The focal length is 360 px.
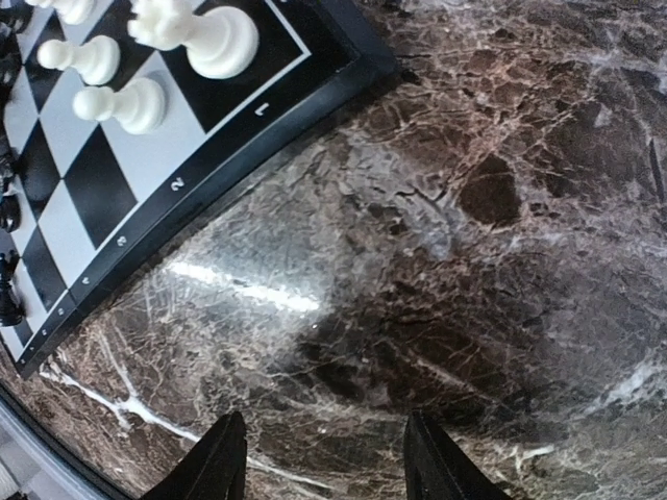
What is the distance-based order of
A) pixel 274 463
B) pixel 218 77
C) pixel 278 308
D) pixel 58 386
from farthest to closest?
1. pixel 58 386
2. pixel 274 463
3. pixel 278 308
4. pixel 218 77

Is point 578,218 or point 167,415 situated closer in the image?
point 578,218

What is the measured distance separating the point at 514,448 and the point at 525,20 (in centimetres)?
12.7

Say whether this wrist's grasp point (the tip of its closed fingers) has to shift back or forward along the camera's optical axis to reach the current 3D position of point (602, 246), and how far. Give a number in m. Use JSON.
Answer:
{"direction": "back", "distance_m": 0.020}

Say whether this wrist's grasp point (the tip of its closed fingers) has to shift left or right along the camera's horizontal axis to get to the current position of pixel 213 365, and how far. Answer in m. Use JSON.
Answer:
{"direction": "left", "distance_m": 0.041}

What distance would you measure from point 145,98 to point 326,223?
0.195ft

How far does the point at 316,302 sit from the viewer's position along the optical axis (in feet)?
0.34

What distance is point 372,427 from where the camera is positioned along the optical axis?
109 mm

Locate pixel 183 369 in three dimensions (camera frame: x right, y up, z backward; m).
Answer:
(-0.056, -0.047, -0.130)

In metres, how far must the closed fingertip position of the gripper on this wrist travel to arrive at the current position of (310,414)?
0.02

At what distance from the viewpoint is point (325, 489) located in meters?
0.12

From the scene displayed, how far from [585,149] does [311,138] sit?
0.07 metres

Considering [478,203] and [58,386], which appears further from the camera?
[58,386]

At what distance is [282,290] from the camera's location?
10.6 cm

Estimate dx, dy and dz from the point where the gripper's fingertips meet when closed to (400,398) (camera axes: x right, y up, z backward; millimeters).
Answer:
(23, 6, -9)

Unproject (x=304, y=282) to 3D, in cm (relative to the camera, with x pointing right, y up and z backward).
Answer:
(-0.5, -0.9, -10.3)

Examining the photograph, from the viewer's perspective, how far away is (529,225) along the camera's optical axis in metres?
0.08

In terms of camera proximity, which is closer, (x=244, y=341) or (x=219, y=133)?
(x=219, y=133)

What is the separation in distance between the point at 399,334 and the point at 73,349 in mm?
176

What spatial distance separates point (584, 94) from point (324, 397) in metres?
0.12

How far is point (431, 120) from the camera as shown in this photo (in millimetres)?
81

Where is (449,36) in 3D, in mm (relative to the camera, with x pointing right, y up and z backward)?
(31, 53, -73)

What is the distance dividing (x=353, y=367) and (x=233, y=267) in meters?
0.05

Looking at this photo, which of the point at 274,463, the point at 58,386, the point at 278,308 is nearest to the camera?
the point at 278,308

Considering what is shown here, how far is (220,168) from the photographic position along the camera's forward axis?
8.4 centimetres

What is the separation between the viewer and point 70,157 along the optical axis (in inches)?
3.98

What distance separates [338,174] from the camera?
0.09 metres
